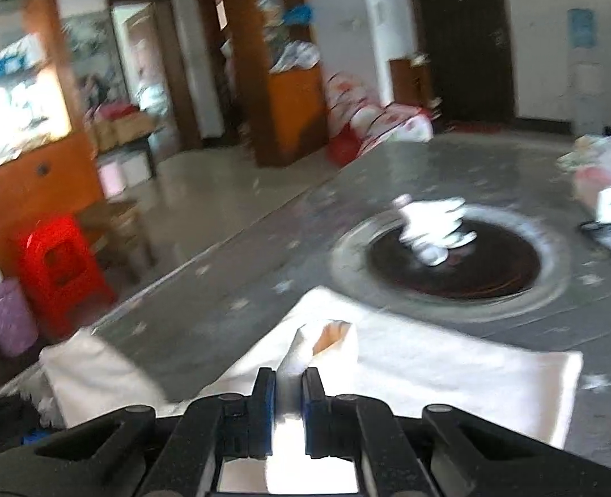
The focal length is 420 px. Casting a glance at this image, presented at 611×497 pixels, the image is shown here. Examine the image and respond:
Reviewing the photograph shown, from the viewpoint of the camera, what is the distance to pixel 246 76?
10.873 feet

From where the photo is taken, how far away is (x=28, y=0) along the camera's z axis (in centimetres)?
160.6

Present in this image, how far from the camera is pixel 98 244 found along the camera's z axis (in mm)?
1947

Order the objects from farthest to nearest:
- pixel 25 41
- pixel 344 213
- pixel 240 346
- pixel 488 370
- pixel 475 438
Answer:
1. pixel 25 41
2. pixel 344 213
3. pixel 240 346
4. pixel 488 370
5. pixel 475 438

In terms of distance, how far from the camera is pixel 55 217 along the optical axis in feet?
5.574

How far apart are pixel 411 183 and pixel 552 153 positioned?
40.2cm

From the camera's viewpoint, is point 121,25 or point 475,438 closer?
point 475,438

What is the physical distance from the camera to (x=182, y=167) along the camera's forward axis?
14.357ft

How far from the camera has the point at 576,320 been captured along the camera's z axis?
357 mm

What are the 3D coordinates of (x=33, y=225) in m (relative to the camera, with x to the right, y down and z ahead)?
(-1.290, -0.129, 1.700)

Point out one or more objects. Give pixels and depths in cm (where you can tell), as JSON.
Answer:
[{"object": "red stool", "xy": [59, 263], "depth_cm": 167.6}, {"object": "sleeve", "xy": [326, 343]}]

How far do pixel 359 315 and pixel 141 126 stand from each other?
410.3 cm

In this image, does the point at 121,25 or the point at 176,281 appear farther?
the point at 121,25

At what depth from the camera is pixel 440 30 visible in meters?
3.911

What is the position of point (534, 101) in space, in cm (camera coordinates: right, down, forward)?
(233.2, -151.5, 364.0)

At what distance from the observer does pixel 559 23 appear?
312.0 centimetres

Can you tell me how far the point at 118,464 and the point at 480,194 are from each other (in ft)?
2.375

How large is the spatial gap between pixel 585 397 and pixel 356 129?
3.273 m
